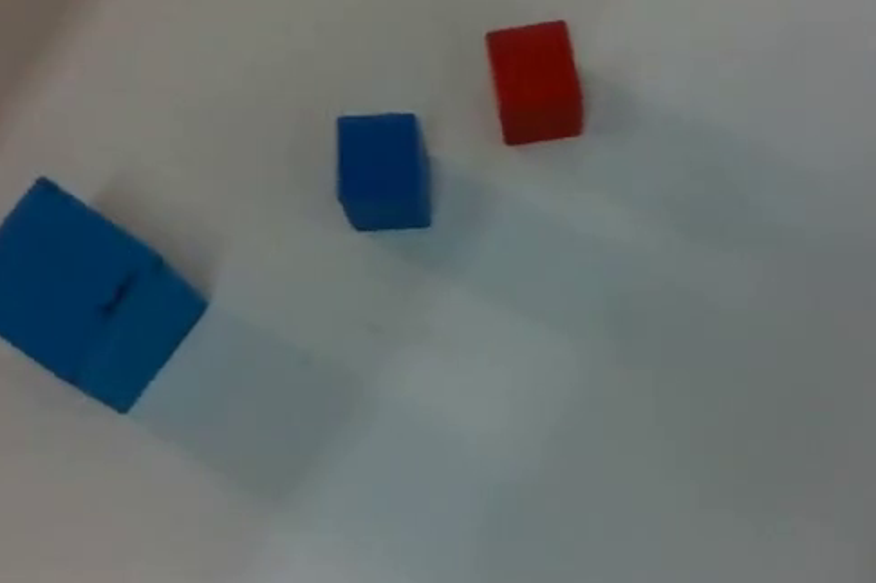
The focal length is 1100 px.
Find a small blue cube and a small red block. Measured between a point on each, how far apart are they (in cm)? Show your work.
Small blue cube: pixel (385, 170), depth ≈ 37.3 cm
Small red block: pixel (533, 62), depth ≈ 38.0 cm
Gap across the image ≈ 6.4 cm
Depth gap = 38.0 - 37.3 = 0.7 cm
Distance = √(gap across the image² + depth gap²) = √(6.4² + 0.7²) = 6.4 cm
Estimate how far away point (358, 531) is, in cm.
36.9
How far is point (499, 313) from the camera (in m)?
0.387
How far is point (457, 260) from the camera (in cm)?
39.3
